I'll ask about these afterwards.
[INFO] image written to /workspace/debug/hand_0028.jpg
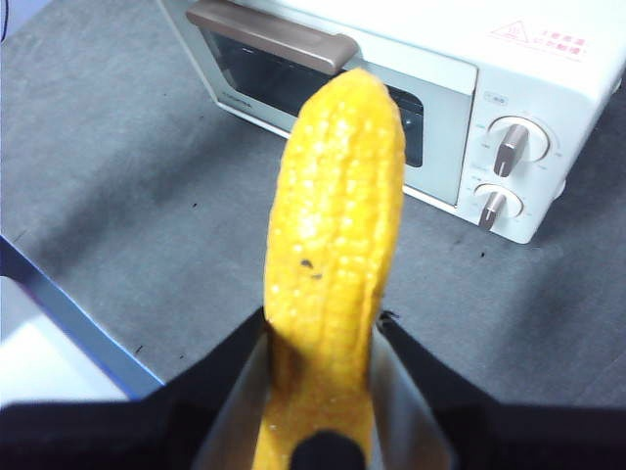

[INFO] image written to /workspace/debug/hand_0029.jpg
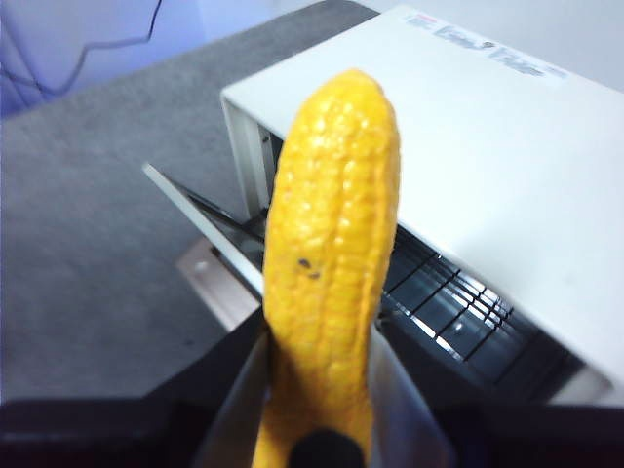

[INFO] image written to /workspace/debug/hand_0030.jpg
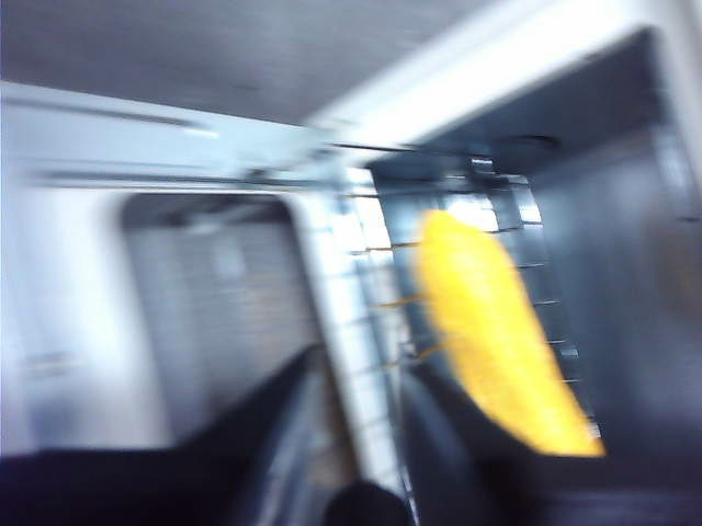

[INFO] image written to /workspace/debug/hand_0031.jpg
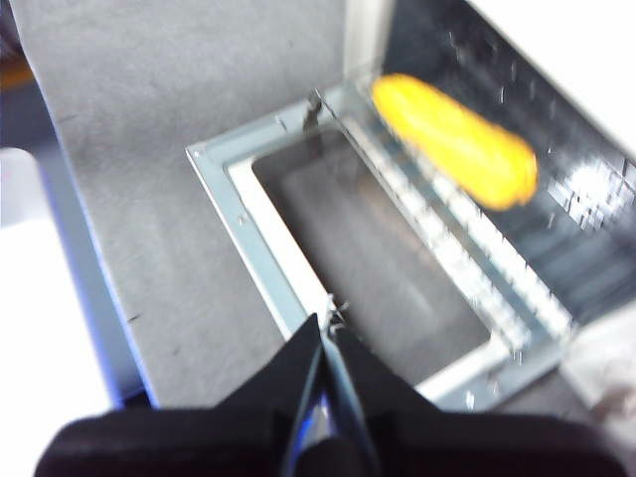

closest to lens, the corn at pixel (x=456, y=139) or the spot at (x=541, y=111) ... corn at pixel (x=456, y=139)
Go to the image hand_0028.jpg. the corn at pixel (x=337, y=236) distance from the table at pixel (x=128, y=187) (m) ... 0.473
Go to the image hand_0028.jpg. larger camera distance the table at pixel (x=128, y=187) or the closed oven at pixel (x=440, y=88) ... table
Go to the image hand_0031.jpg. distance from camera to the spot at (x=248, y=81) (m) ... 0.465
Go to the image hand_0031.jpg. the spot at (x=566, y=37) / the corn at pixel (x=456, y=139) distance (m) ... 0.099
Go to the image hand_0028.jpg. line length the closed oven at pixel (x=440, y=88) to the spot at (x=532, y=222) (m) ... 0.132
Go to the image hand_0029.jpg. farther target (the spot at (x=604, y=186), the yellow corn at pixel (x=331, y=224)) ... spot at (x=604, y=186)
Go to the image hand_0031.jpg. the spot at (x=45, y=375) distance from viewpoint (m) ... 0.338
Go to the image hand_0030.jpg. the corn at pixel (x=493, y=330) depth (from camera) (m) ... 0.206
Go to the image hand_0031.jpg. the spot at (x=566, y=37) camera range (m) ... 0.210
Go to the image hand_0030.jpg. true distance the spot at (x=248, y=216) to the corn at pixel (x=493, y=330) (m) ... 0.132
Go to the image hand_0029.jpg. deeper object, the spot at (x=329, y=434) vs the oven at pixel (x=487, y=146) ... oven at pixel (x=487, y=146)
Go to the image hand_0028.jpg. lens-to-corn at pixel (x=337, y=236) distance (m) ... 0.103
